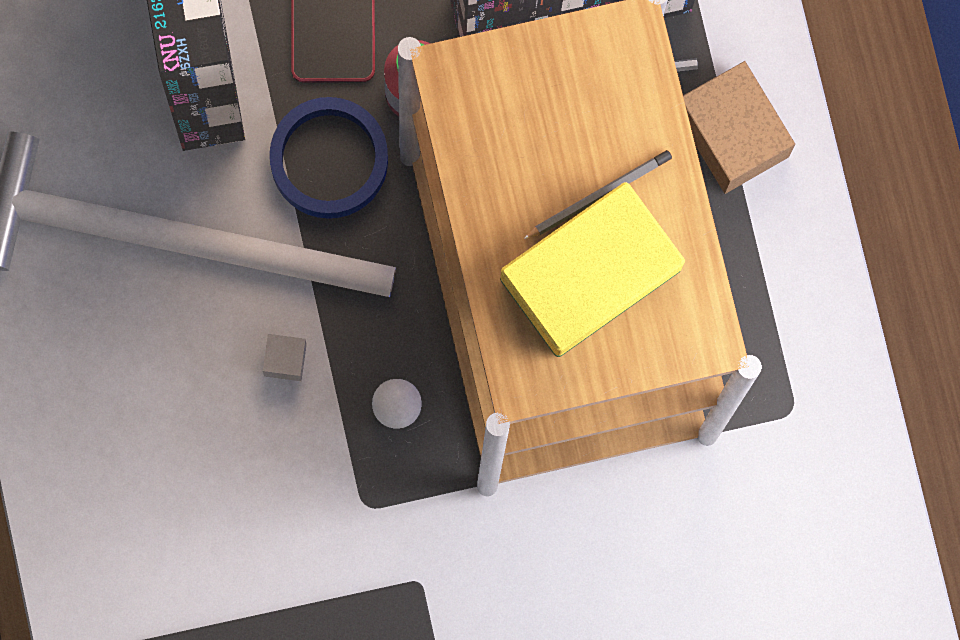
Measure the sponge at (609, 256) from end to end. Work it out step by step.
Actual span ≈ 11.3 cm
Edge pixels: (526, 315), (657, 223)
Span in the image = sqrt((657 - 526)^2 + (315 - 223)^2) = 160 px
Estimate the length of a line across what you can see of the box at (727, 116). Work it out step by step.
Actual span ≈ 8.6 cm
Edge pixels: (707, 82), (762, 172)
Span in the image = sqrt((762 - 707)^2 + (172 - 82)^2) = 105 px
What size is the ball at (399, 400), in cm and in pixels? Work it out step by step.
Actual span ≈ 3.9 cm
Edge pixels: (379, 420), (414, 386)
Span in the image = sqrt((414 - 379)^2 + (420 - 386)^2) = 49 px
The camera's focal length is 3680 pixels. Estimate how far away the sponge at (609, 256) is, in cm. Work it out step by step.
Depth = focal length * actual span / span in the image = 3680 * 11.3 / 160 = 259.9 cm
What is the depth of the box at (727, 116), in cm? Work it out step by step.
Depth = focal length * actual span / span in the image = 3680 * 8.6 / 105 = 301.4 cm
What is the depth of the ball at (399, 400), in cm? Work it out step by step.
Depth = focal length * actual span / span in the image = 3680 * 3.9 / 49 = 292.9 cm
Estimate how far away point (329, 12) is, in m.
3.019
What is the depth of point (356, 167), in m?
3.007
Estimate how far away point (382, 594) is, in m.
2.940
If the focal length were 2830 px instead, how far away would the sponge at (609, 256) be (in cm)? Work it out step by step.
Depth = focal length * actual span / span in the image = 2830 * 11.3 / 160 = 199.9 cm
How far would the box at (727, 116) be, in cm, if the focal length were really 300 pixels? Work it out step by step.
Depth = focal length * actual span / span in the image = 300 * 8.6 / 105 = 24.6 cm
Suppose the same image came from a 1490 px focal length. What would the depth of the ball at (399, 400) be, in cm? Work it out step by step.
Depth = focal length * actual span / span in the image = 1490 * 3.9 / 49 = 118.6 cm
